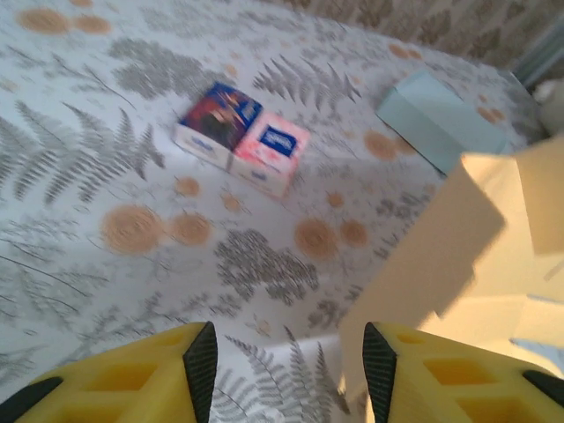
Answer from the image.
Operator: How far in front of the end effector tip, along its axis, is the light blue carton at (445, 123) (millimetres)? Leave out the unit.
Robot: 348
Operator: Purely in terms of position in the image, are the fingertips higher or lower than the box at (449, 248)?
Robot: Lower.
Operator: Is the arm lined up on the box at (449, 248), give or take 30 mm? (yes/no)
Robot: No.
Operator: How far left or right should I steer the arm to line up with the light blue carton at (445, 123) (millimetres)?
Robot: right 190
